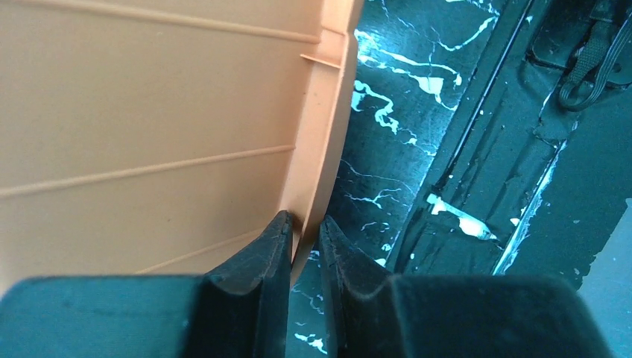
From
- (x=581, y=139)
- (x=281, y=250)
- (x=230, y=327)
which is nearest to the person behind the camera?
(x=230, y=327)

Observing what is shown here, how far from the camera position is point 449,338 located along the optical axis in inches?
1.19

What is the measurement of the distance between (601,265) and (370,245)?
0.167m

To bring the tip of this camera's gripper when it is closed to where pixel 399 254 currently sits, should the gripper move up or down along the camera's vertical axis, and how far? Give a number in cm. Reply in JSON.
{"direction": "down", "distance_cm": 4.3}

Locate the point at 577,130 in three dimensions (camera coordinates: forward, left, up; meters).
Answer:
(0.231, -0.194, 0.037)

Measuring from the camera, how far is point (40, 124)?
9.0cm

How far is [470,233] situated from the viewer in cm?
25.4

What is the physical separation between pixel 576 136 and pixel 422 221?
0.412 feet

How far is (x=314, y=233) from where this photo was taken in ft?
0.440

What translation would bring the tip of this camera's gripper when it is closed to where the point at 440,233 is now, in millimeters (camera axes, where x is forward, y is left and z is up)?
(110, -107, -23)

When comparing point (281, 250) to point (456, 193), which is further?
point (456, 193)

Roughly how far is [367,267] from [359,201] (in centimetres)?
18.9

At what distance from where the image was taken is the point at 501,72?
24.2 cm

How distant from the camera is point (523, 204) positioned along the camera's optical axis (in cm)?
24.4

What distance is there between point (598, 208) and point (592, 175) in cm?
2.4

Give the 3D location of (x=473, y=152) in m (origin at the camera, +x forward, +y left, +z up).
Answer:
(0.250, -0.127, 0.023)

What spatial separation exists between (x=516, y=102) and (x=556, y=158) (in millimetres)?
50

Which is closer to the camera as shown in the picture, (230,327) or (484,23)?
(230,327)

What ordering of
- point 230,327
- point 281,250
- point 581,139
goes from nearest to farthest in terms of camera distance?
point 230,327
point 281,250
point 581,139

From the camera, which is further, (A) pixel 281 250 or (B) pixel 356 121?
(B) pixel 356 121

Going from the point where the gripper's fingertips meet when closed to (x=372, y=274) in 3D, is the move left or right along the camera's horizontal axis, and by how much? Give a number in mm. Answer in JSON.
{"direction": "right", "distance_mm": 18}

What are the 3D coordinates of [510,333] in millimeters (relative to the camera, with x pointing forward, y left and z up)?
(30, -19, -14)

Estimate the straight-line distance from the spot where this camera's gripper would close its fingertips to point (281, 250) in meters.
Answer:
0.049

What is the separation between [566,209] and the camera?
0.235 meters

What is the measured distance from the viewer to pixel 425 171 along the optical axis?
25.9 cm

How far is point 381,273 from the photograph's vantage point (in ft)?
0.267
